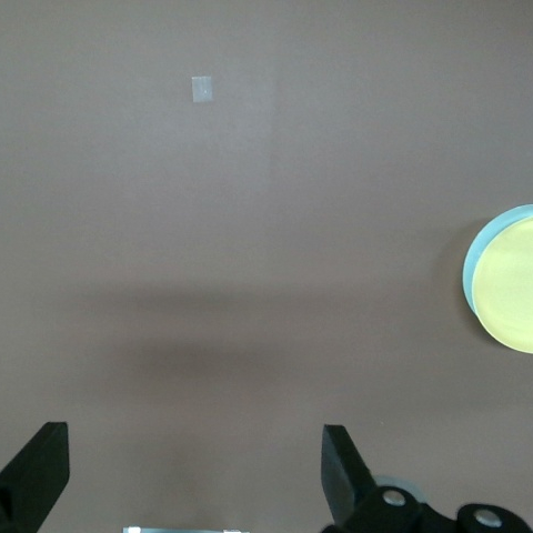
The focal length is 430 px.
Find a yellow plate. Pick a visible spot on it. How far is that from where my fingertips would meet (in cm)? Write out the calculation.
Where the fingertips would meet: at (196, 434), depth ≈ 16.4 cm
Yellow plate: at (524, 272), depth ≈ 57.3 cm
Forward = object depth - fingertip depth = 57.3 - 16.4 = 40.9 cm
Right of the fingertips ≈ 41.5 cm
Down from the fingertips ≈ -6.1 cm
Total distance = √(forward² + right² + down²) = √(40.9² + 41.5² + (-6.1)²) = 58.6 cm
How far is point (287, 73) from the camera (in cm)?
53.6
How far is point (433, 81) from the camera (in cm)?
53.9
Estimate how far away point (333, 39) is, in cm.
52.8
